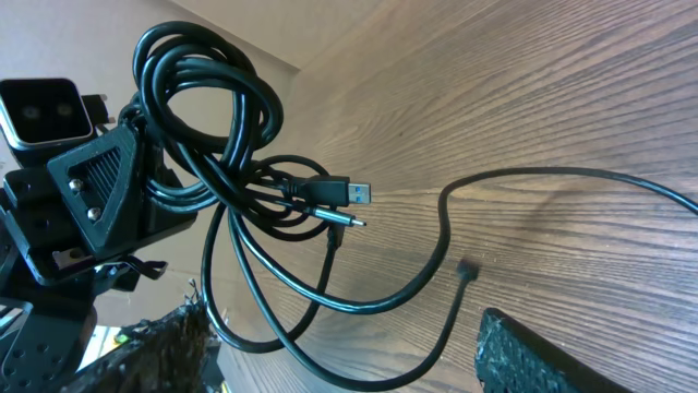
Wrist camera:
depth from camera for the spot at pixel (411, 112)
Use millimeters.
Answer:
The spot at pixel (411, 112) sits about 464 mm away.
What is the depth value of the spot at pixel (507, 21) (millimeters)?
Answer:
Close to 363 mm.
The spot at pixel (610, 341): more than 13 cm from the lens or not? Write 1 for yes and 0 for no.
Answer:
1
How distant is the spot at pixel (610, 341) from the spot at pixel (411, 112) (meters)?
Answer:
Roughly 0.327 m.
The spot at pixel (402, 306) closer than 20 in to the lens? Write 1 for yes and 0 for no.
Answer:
1
